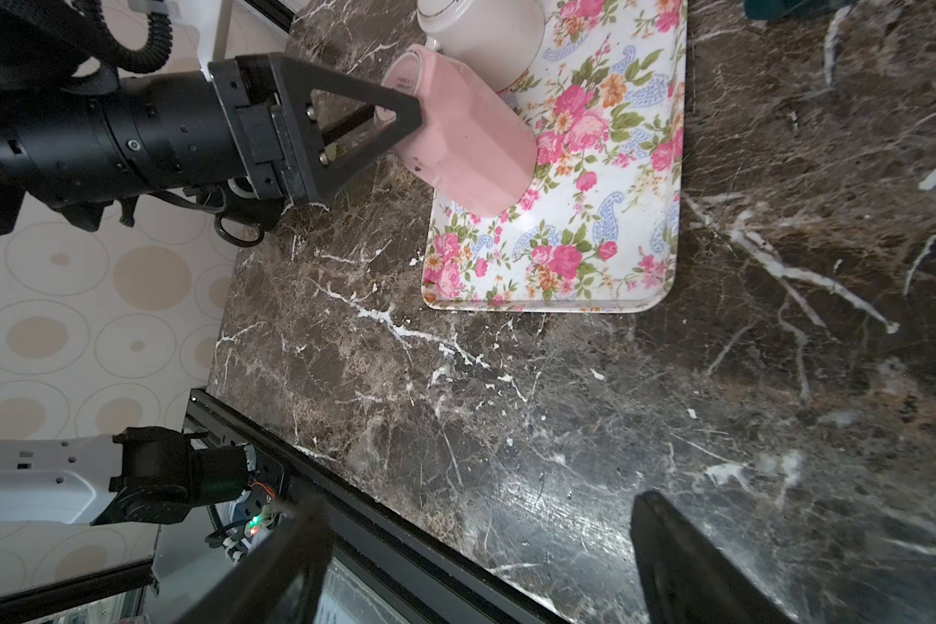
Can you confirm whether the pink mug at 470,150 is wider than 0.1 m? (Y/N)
N.
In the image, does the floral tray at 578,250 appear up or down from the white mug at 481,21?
Down.
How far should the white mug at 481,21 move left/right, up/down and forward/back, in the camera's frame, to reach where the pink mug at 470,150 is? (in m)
Left by 0.008 m, down by 0.103 m, back by 0.024 m.
